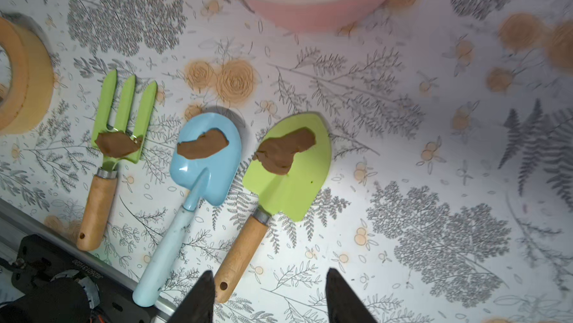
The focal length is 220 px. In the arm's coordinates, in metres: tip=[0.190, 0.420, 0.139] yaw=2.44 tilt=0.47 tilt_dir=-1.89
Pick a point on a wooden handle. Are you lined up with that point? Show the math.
Wooden handle: at (103, 187)
Where the gripper would land: (291, 210)
Gap right in the image ≈ -0.206 m
Gap up in the image ≈ 0.016 m
Image right, in the arm's axes = (cos(yaw), sin(yaw)) = (cos(2.44), sin(2.44)) = (-0.764, 0.645)
Image up, in the arm's axes = (-sin(yaw), cos(yaw)) = (-0.645, -0.764)
Move = gap right × image right + gap up × image up = -0.206 × (-0.764, 0.645) + 0.016 × (-0.645, -0.764) = (0.147, -0.145) m
Goal = tip + move = (0.190, 0.420) + (0.147, -0.145) = (0.337, 0.275) m
Length of the move = √(0.147² + (-0.145)²) = 0.206 m
Lined up (within 0.02 m)? 0.206 ≥ 0.02, so no
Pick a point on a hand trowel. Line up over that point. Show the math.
Hand trowel: at (287, 192)
Where the gripper would land: (291, 210)
Gap right in the image ≈ -0.005 m
Gap up in the image ≈ 0.017 m
Image right, in the arm's axes = (cos(yaw), sin(yaw)) = (cos(2.44), sin(2.44)) = (-0.764, 0.645)
Image up, in the arm's axes = (-sin(yaw), cos(yaw)) = (-0.645, -0.764)
Move = gap right × image right + gap up × image up = -0.005 × (-0.764, 0.645) + 0.017 × (-0.645, -0.764) = (-0.007, -0.016) m
Goal = tip + move = (0.190, 0.420) + (-0.007, -0.016) = (0.183, 0.404) m
Length of the move = √((-0.007)² + (-0.016)²) = 0.017 m
Lined up before moving (within 0.02 m)? 0.017 < 0.02, so yes
